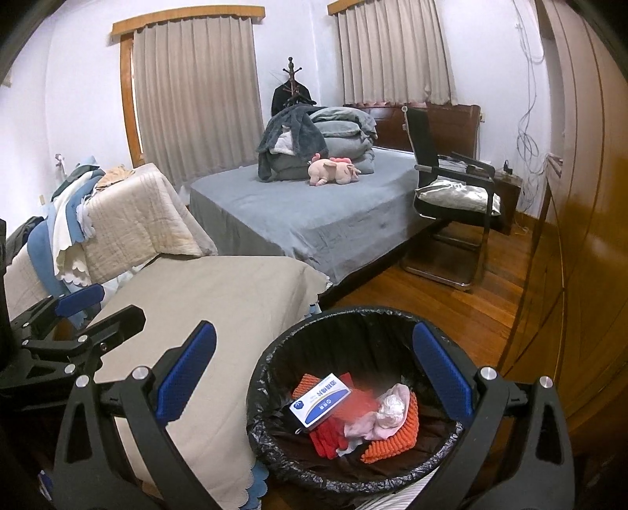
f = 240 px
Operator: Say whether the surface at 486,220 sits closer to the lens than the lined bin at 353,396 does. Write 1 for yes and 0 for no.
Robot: 0
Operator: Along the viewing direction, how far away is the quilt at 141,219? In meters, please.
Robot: 0.62 m
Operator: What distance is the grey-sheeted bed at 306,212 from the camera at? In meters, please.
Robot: 1.01 m
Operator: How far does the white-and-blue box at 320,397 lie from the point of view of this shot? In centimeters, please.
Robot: 37 cm
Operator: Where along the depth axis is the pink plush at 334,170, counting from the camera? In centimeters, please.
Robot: 134 cm
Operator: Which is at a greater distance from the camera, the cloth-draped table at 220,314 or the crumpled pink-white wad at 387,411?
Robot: the cloth-draped table
